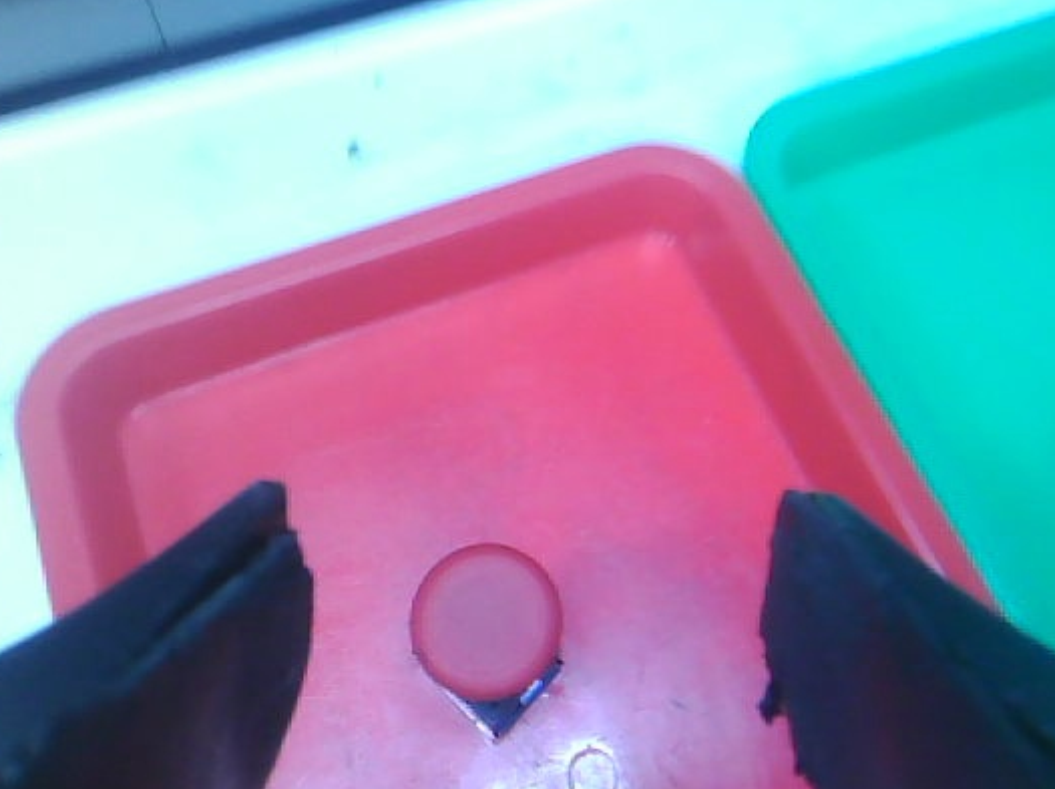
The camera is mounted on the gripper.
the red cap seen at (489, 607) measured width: 37 millimeters.
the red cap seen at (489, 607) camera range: 245 millimeters.
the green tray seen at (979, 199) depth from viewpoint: 407 millimeters.
